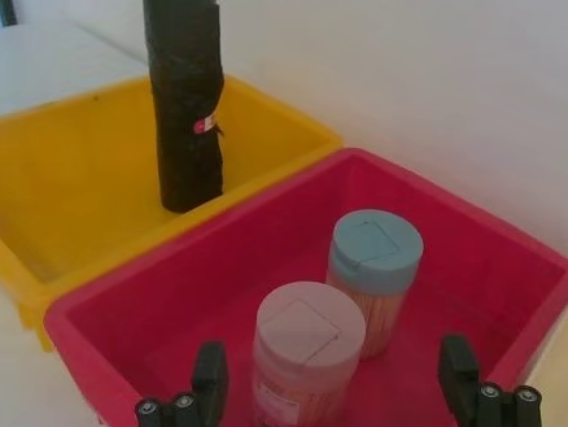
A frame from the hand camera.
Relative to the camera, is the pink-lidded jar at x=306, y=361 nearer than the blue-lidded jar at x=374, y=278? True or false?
True.

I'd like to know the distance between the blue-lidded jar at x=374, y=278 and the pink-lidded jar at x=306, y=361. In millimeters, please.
Around 67 mm.

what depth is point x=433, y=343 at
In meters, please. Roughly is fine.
Around 0.33 m.

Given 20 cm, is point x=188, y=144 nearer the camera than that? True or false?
False.

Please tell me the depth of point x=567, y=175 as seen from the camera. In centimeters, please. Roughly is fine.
Around 33 cm.

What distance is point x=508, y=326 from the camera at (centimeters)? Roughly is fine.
Around 33 cm.

